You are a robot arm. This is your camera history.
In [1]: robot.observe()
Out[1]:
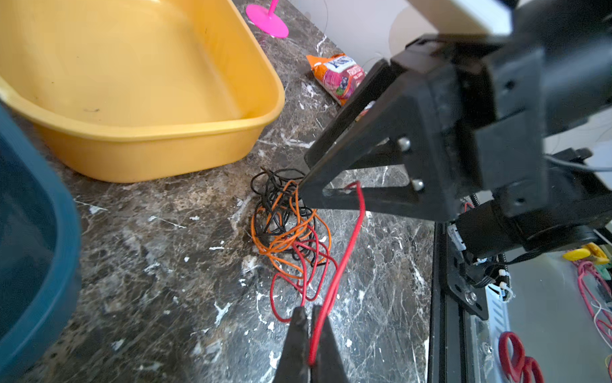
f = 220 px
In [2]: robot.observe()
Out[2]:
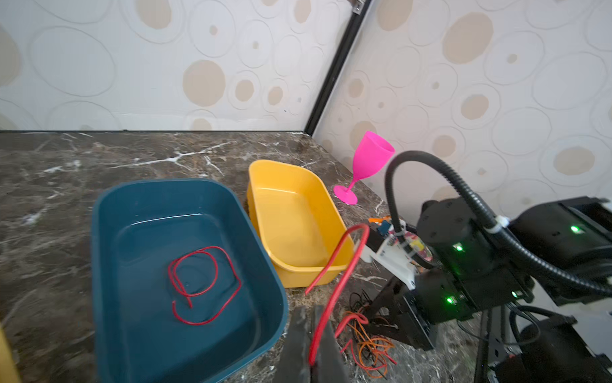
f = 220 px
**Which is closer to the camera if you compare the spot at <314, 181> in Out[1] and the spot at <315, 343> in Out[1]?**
spot at <315, 343> in Out[1]

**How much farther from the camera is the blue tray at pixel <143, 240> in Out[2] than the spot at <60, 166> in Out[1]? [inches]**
6.2

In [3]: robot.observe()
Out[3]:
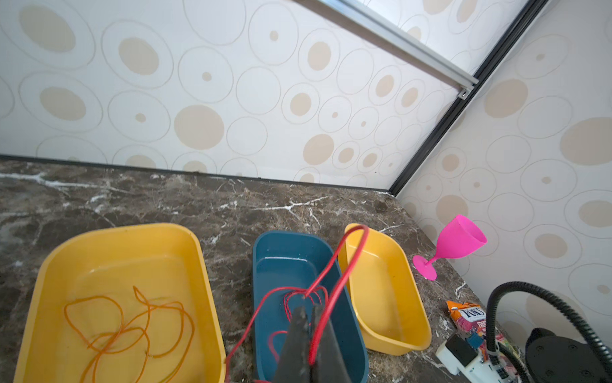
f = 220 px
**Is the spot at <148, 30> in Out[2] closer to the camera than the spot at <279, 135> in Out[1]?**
No

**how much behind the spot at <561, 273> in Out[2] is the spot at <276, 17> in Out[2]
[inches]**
15.1

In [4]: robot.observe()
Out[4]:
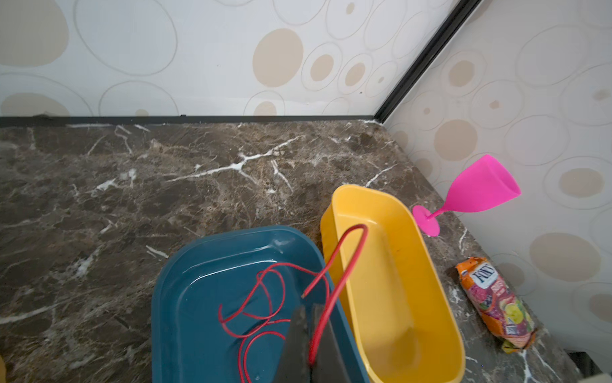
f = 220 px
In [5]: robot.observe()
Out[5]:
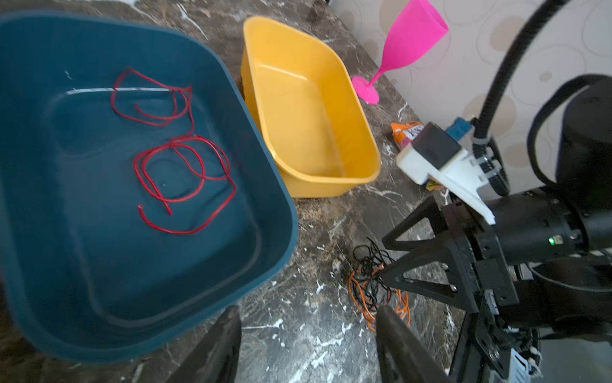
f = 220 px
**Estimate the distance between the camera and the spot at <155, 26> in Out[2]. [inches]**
16.5

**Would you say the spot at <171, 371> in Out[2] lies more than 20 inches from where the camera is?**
No

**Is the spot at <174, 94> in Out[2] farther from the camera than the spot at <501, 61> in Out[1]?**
Yes

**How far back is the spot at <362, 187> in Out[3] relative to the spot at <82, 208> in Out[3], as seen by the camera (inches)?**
19.5

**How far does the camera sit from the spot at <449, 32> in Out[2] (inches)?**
22.5

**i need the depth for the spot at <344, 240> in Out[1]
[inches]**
9.1

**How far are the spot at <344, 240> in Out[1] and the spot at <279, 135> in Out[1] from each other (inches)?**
5.2

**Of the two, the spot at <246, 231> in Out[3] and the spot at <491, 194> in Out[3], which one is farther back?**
spot at <491, 194> in Out[3]

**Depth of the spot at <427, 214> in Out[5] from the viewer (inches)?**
10.2

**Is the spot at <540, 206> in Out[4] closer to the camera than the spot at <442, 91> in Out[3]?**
Yes

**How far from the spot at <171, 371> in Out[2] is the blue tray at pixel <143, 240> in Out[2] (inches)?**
6.2

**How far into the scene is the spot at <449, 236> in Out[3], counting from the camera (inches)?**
22.0

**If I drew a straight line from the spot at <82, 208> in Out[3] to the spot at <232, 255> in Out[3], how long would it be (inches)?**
10.1

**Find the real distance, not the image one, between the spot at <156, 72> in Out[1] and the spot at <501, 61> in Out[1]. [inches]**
10.2

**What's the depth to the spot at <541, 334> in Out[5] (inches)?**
15.1

